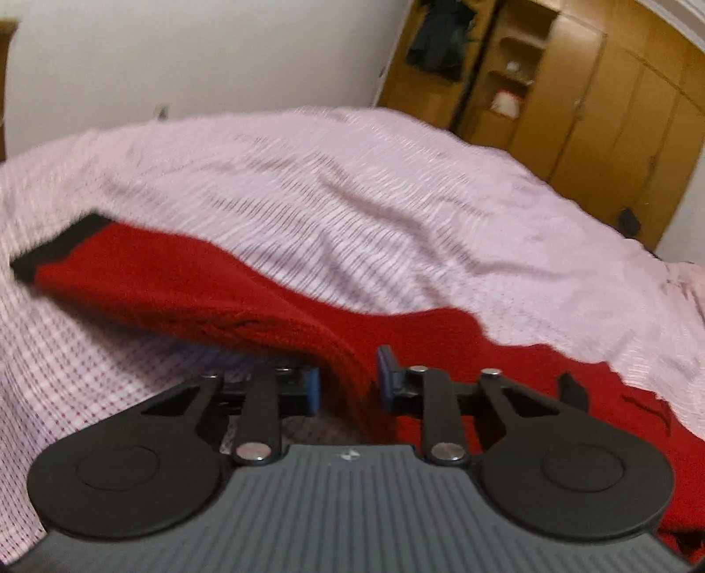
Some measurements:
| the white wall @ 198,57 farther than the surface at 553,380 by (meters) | 1.096 |
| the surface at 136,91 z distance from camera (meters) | 1.159 |
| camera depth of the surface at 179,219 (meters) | 0.278 |
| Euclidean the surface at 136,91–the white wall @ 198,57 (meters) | 0.396 |
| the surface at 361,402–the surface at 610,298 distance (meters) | 0.578 |
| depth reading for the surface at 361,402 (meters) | 0.137 |
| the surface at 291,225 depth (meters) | 0.307 |
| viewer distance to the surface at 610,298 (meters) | 0.471 |
